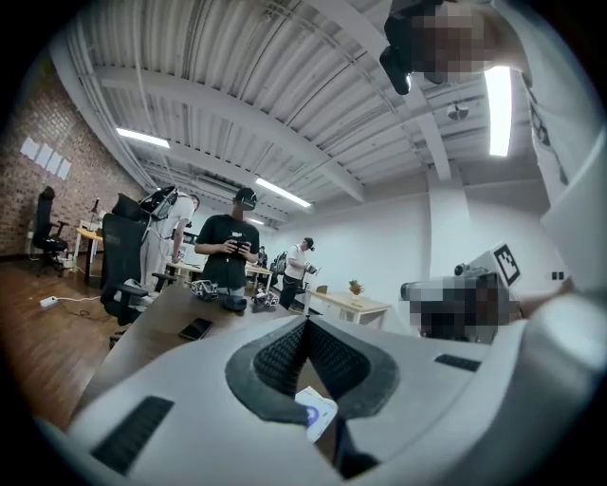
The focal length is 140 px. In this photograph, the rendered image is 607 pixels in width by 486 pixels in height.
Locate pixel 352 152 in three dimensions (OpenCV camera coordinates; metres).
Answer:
(0.768, -1.462, 2.001)

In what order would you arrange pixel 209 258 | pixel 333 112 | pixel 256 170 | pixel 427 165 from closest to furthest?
pixel 209 258, pixel 333 112, pixel 427 165, pixel 256 170

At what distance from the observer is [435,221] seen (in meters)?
1.539

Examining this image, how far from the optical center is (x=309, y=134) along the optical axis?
1840 millimetres

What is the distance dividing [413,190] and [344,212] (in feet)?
4.926

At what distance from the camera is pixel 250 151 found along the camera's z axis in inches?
93.46

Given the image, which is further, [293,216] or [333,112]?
[293,216]

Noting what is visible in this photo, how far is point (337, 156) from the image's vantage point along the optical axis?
5.877 feet

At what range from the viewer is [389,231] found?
2275 mm

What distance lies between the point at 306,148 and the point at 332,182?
1160 mm

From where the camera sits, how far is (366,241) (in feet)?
8.502

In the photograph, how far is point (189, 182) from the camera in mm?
3309

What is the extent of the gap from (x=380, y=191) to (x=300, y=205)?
6.877 feet

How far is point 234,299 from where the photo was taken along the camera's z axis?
2.680ft

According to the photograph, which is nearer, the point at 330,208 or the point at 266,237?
the point at 330,208

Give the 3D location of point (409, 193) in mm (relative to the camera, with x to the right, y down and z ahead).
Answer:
(1801, -869, 2065)

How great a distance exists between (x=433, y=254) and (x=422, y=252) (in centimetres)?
30.0

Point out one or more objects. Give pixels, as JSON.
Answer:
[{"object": "pack", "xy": [318, 410]}]
